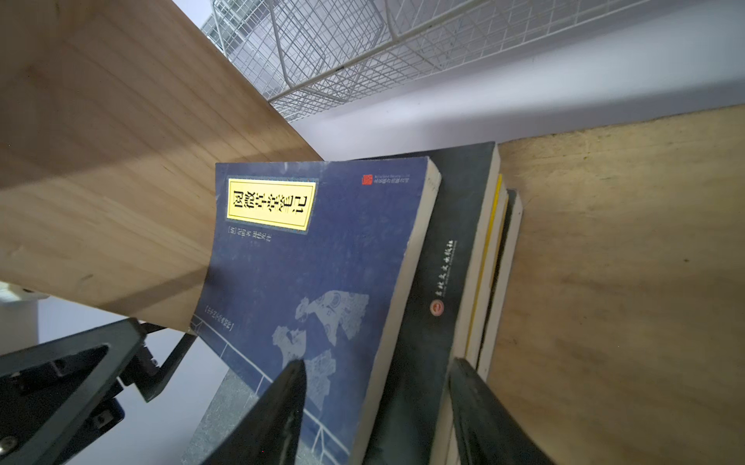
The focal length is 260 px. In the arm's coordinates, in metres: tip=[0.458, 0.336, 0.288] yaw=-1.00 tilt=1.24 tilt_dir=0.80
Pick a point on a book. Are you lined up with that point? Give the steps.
Book: at (322, 226)
Spot straight below the gripper: (398, 382)
Error right in the picture ~ -0.029 m
Error up in the picture ~ 0.072 m
Picture right, in the arm's axes = (cos(yaw), sin(yaw)) = (cos(-1.00), sin(-1.00)) = (0.540, -0.841)
Picture up, in the arm's axes = (-sin(yaw), cos(yaw)) = (0.841, 0.540)
Move = error right * picture right + error up * picture up = -0.029 * (0.540, -0.841) + 0.072 * (0.841, 0.540) = (0.045, 0.063) m
Goal = tip + move = (0.458, 0.336) + (0.045, 0.063) = (0.503, 0.399) m
Distance to move = sqrt(0.045**2 + 0.063**2) = 0.077 m
Lined up (within 0.02 m)? 0.077 >= 0.02, so no
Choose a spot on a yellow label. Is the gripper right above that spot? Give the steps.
Yellow label: at (262, 200)
Spot straight below the gripper: (398, 382)
Error right in the picture ~ -0.080 m
Error up in the picture ~ 0.110 m
Picture right, in the arm's axes = (cos(yaw), sin(yaw)) = (cos(-1.00), sin(-1.00)) = (0.540, -0.841)
Picture up, in the arm's axes = (-sin(yaw), cos(yaw)) = (0.841, 0.540)
Move = error right * picture right + error up * picture up = -0.080 * (0.540, -0.841) + 0.110 * (0.841, 0.540) = (0.049, 0.127) m
Goal = tip + move = (0.458, 0.336) + (0.049, 0.127) = (0.507, 0.463) m
Distance to move = sqrt(0.049**2 + 0.127**2) = 0.136 m
Lined up (within 0.02 m)? 0.136 >= 0.02, so no
